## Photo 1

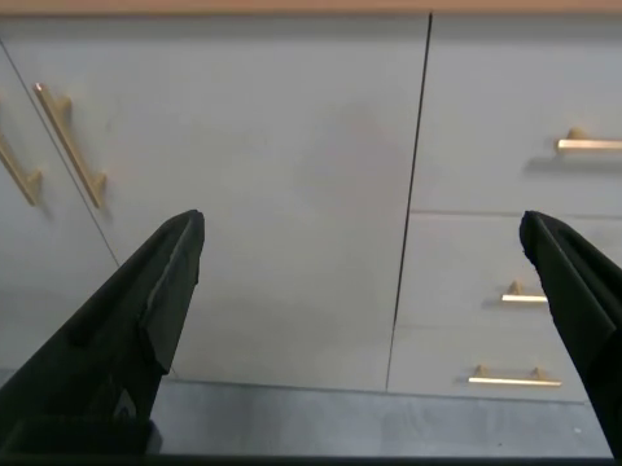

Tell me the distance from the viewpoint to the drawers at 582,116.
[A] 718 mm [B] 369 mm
[B] 369 mm
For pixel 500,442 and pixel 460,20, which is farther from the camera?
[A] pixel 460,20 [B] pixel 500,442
[B] pixel 500,442
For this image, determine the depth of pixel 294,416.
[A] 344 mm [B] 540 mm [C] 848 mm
[C] 848 mm
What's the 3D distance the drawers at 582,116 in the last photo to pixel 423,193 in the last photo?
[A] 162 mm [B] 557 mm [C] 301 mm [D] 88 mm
[A] 162 mm
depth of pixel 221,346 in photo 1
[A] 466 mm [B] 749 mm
[B] 749 mm
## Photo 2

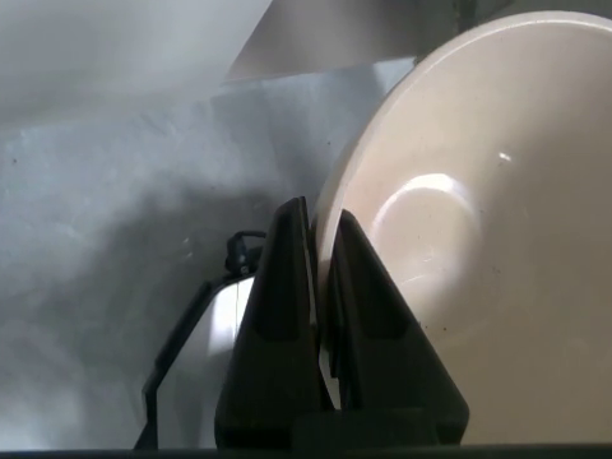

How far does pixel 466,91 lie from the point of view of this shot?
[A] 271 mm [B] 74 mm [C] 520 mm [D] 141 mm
[D] 141 mm
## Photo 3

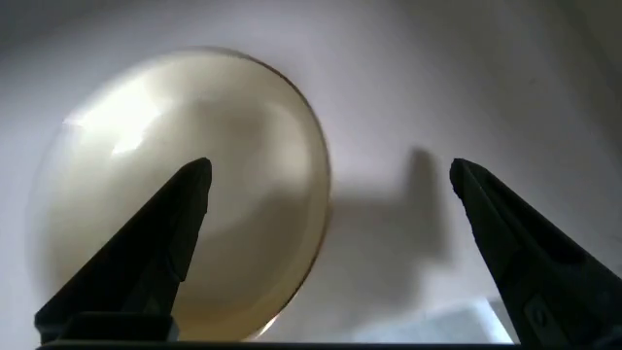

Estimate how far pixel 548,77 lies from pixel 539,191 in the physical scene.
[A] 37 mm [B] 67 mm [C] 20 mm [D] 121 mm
[B] 67 mm
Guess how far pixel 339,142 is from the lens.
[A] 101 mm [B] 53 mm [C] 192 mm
[C] 192 mm
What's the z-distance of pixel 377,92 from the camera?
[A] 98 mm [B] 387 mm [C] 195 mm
[C] 195 mm
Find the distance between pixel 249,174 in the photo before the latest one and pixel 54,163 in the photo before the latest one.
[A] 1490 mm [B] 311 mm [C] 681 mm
[B] 311 mm
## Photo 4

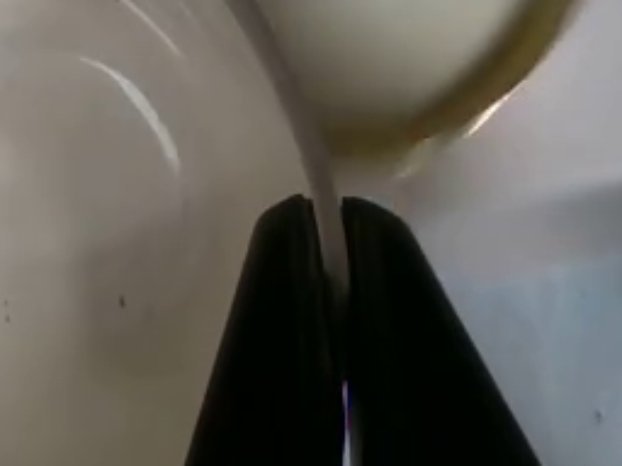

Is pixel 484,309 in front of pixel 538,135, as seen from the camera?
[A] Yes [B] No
[B] No
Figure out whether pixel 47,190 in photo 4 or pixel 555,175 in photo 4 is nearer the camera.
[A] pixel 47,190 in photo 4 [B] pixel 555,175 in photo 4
[A] pixel 47,190 in photo 4
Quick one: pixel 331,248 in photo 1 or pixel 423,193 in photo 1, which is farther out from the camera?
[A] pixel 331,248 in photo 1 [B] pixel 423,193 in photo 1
[A] pixel 331,248 in photo 1
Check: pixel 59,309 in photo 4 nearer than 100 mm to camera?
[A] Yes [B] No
[B] No
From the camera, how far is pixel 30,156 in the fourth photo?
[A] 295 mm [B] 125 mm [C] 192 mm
[C] 192 mm
